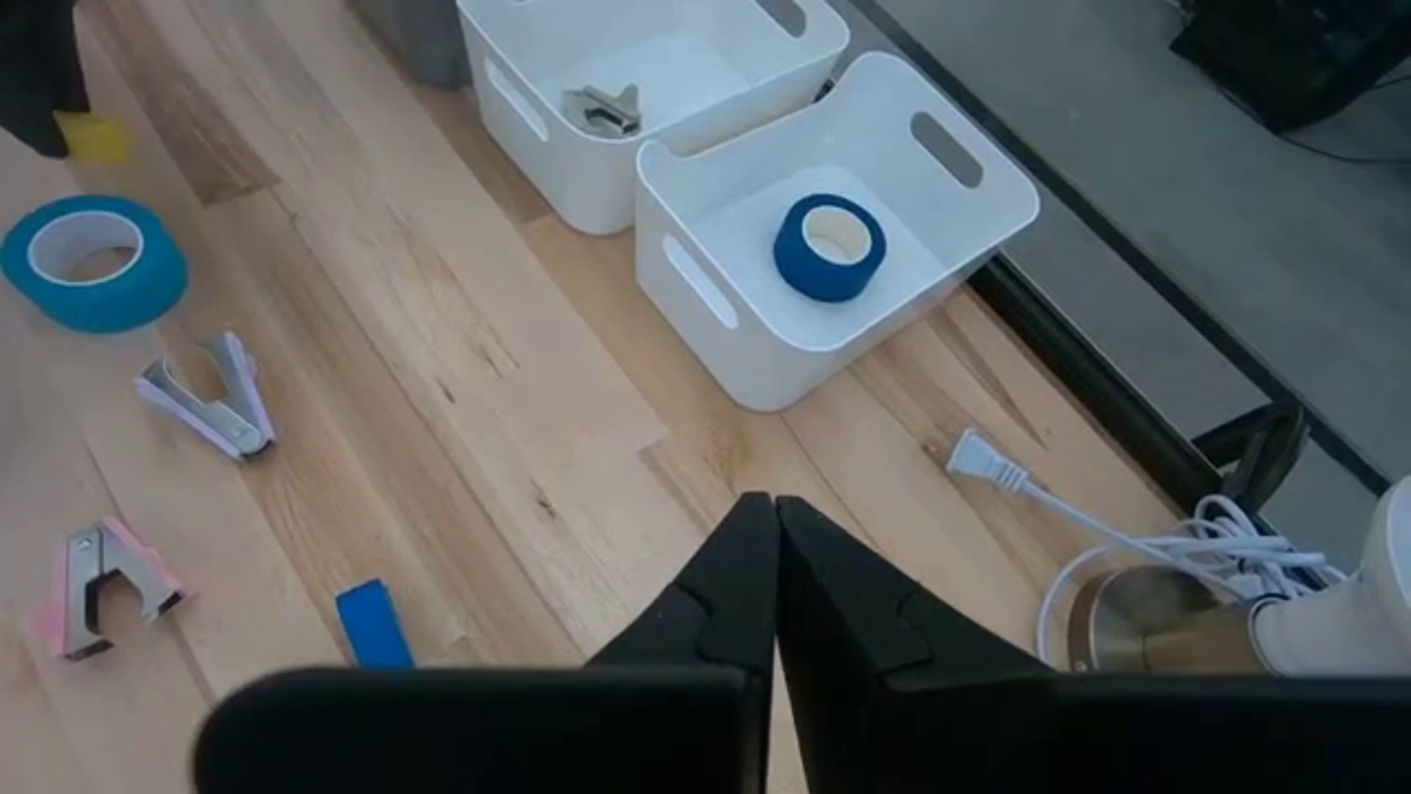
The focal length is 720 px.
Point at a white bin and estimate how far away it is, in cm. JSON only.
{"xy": [772, 340], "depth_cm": 31.7}
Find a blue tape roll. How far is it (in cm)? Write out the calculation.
Location: (84, 223)
Opposite edges: (47, 312), (149, 211)
Size in pixels = sqrt((149 - 47)**2 + (312 - 211)**2) = 144 px
Physical size ~ 6.1 cm
Distance = focal length * physical size / size in pixels = 720 * 6.1 / 144 = 30.5 cm
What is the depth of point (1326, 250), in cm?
196.4
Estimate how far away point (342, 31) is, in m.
0.443
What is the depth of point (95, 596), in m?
0.273
